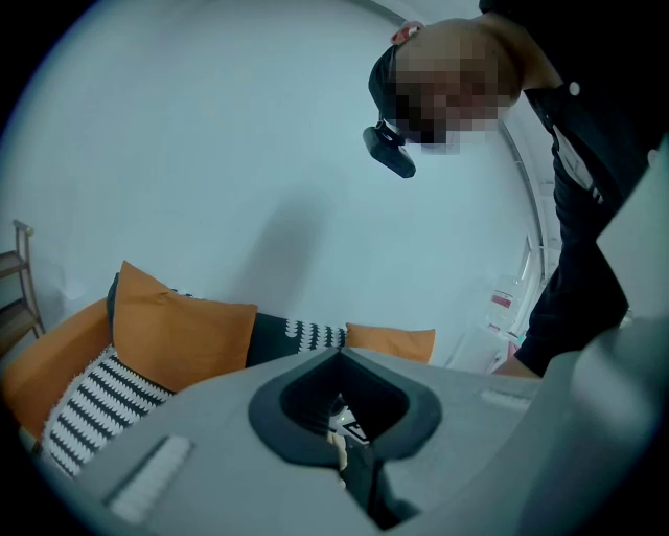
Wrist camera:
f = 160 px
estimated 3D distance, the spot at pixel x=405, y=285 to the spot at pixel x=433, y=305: 0.304 metres
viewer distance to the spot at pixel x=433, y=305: 0.860 metres
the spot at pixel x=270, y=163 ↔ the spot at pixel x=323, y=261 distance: 0.401 metres
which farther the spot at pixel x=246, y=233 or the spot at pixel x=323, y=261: The spot at pixel x=323, y=261
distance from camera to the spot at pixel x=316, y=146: 0.491 metres
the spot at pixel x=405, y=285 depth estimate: 0.749 metres
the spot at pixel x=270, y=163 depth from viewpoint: 0.462 metres
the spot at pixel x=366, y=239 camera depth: 0.631 metres
